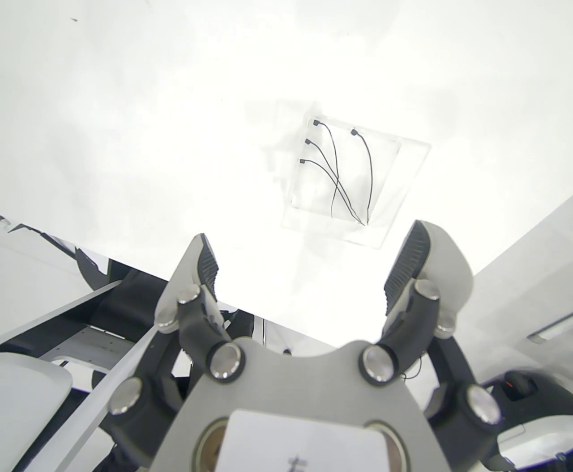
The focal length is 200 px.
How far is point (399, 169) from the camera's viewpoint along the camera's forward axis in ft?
0.623

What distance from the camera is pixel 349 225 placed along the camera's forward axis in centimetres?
21.9

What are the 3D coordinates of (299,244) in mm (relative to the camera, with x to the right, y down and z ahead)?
(-5, 27, 232)

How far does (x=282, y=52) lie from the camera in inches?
6.09

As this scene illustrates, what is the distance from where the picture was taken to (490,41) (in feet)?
0.481

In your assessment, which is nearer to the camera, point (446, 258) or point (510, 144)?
point (446, 258)

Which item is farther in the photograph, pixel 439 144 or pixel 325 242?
pixel 325 242

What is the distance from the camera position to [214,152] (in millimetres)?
190

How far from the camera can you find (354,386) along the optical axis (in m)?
0.053

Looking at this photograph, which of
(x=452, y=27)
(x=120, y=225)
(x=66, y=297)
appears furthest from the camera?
(x=66, y=297)

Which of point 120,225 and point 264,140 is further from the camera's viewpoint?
point 120,225

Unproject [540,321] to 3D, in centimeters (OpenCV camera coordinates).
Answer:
(139.8, 59.6, 117.6)

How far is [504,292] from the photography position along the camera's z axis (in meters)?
1.089

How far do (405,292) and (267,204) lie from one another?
0.160 m

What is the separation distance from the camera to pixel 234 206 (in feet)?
0.702

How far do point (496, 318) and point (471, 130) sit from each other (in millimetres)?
1555

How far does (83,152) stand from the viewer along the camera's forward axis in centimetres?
19.5

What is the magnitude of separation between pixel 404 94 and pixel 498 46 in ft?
0.224

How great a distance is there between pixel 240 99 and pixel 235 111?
1.1 centimetres

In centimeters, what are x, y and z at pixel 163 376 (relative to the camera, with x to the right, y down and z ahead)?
(-5.0, 5.5, 7.1)

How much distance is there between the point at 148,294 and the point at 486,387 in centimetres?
223.3

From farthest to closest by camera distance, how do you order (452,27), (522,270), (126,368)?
(522,270) → (126,368) → (452,27)

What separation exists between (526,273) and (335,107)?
1.459 meters
